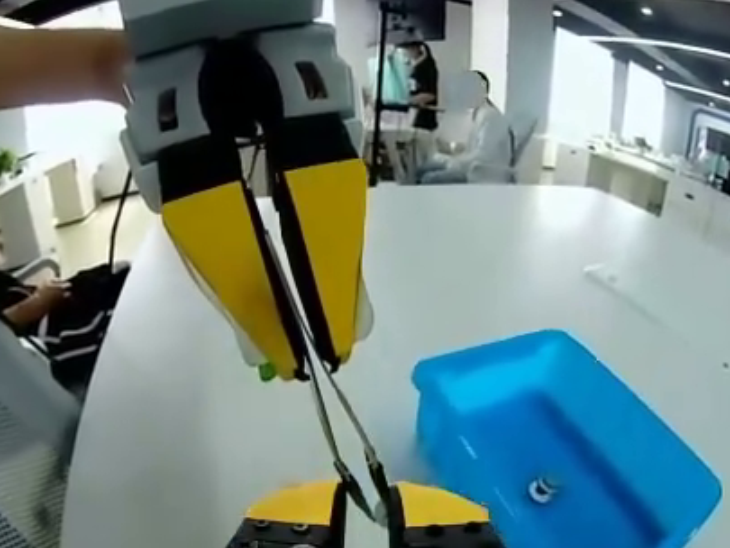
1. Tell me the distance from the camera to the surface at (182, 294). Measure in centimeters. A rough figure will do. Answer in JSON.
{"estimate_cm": 38}
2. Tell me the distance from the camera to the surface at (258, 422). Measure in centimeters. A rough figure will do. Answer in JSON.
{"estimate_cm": 23}
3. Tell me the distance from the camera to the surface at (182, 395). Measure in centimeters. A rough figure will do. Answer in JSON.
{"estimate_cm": 25}
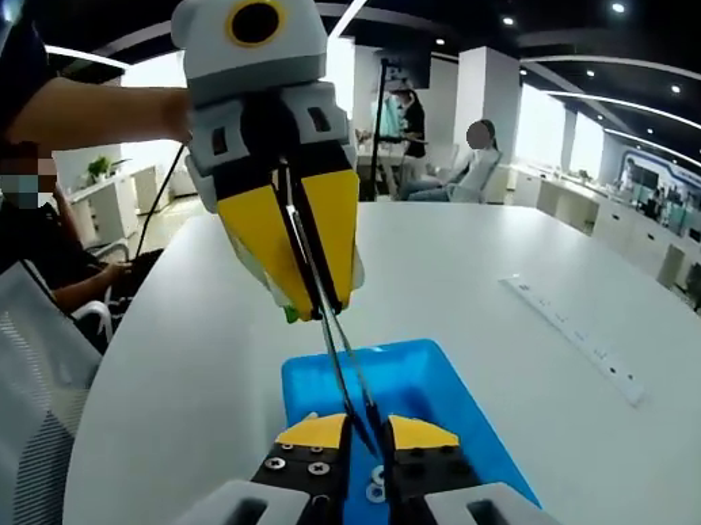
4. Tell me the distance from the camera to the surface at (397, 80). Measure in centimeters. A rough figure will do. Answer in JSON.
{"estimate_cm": 160}
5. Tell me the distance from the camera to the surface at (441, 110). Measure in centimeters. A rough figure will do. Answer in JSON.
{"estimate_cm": 380}
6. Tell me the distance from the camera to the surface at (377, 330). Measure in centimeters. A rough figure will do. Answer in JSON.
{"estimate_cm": 31}
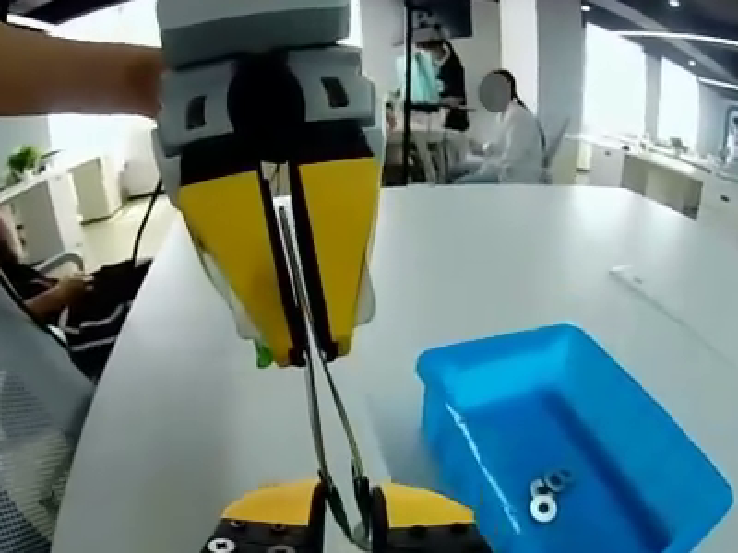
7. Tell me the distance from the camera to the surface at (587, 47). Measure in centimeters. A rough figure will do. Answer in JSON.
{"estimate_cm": 362}
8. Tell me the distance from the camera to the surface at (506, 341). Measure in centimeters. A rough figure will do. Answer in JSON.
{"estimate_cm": 23}
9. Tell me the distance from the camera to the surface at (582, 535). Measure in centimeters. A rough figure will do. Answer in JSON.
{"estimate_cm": 15}
